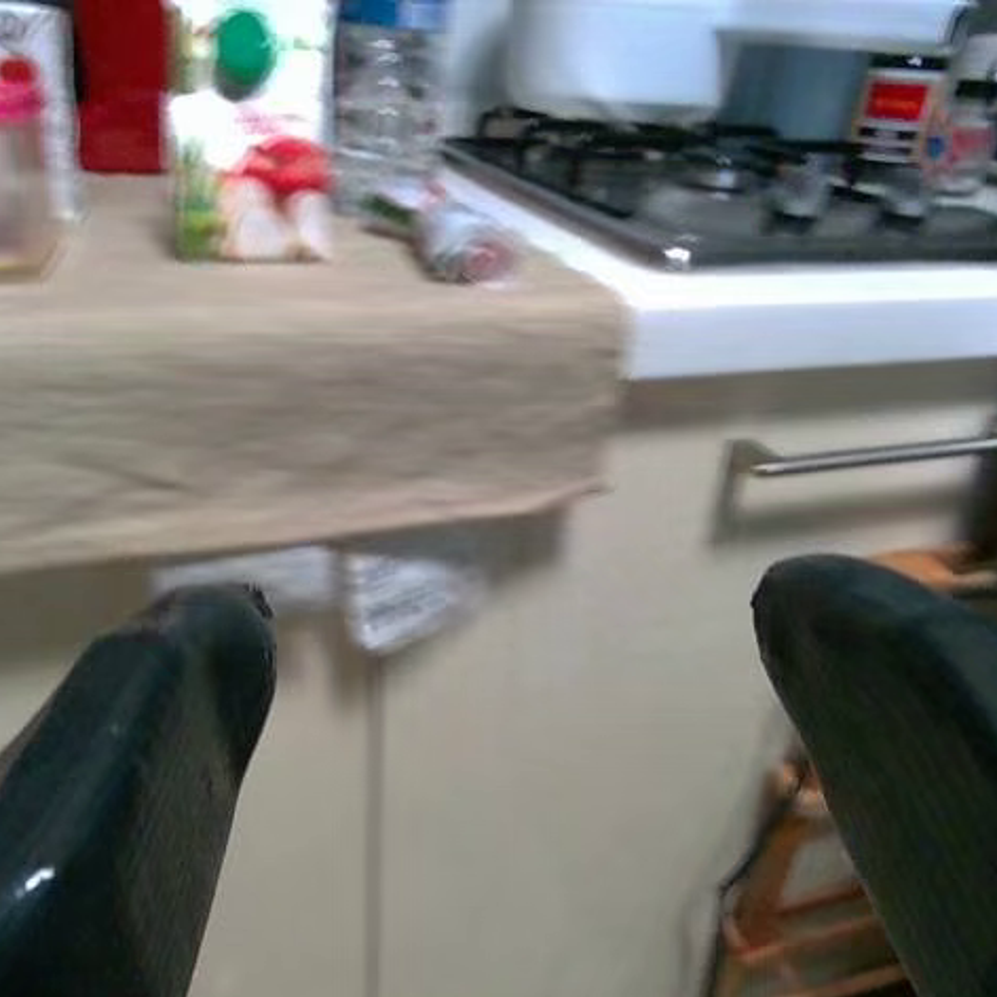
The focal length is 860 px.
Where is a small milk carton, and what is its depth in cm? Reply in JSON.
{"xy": [250, 174], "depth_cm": 35.7}
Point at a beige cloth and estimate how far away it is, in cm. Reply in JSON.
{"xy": [138, 402], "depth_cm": 30.4}
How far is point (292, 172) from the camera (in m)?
0.36
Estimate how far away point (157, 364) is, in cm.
30.3
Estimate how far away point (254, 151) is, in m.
0.35
